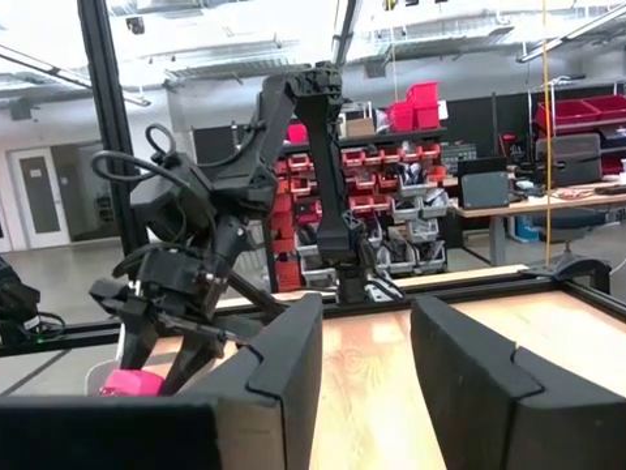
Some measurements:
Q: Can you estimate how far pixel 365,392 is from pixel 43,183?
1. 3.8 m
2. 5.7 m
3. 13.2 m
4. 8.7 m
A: 2
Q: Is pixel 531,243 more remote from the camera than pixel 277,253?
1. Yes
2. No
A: 1
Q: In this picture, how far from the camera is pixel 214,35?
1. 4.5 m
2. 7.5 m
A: 1
